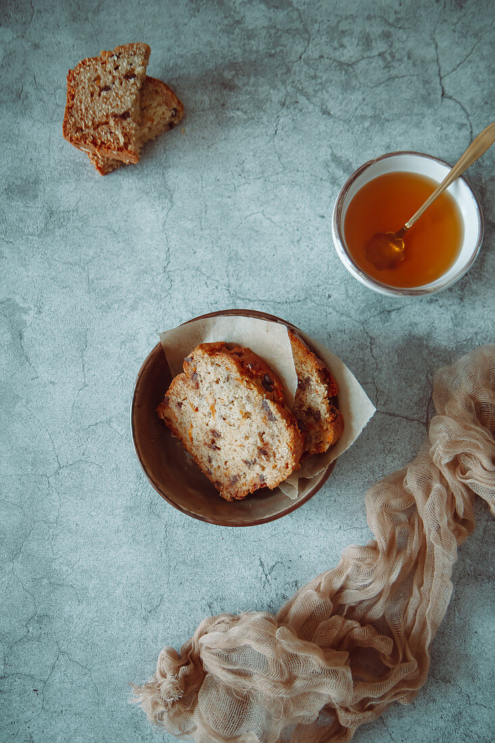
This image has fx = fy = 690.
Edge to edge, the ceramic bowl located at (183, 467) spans 15 centimetres.
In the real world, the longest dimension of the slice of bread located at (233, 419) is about 11 centimetres.
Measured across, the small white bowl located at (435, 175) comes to 11 centimetres.
